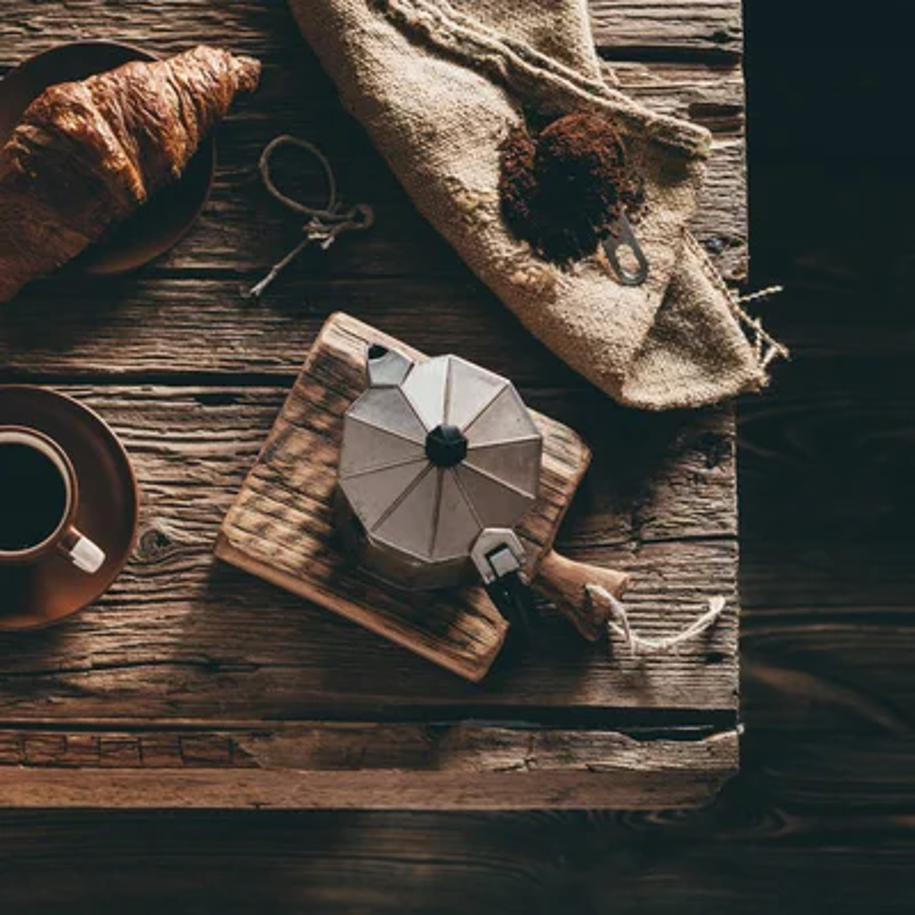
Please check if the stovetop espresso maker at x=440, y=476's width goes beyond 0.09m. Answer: Yes
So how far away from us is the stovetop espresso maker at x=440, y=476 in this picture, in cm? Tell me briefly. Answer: The stovetop espresso maker at x=440, y=476 lies at roughly 79.8cm from the camera.
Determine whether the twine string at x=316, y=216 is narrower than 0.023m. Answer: No
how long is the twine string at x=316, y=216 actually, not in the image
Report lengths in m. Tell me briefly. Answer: At full length, the twine string at x=316, y=216 measures close to 0.080m.
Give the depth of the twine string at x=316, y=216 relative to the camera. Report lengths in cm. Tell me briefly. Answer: The camera sees the twine string at x=316, y=216 at a depth of 90.6cm.
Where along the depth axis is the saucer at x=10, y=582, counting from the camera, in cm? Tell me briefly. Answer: The range from the camera to the saucer at x=10, y=582 is 87.5cm.
